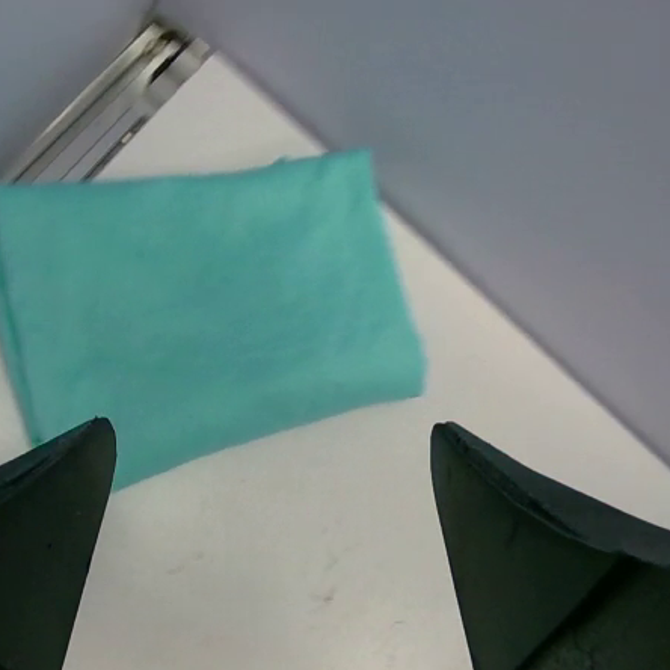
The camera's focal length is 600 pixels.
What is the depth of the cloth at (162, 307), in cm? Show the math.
True size ≈ 27.0 cm
Opposite edges: (2, 352), (387, 245)
Size in the image = √((387 − 2)² + (352 − 245)²) = 400 px
Distance from the camera = focal length × true size ÷ size in the image = 600 × 27.0 ÷ 400 = 40.5 cm
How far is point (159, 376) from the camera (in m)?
0.367
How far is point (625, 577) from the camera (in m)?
0.062
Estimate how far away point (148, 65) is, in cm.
43.9
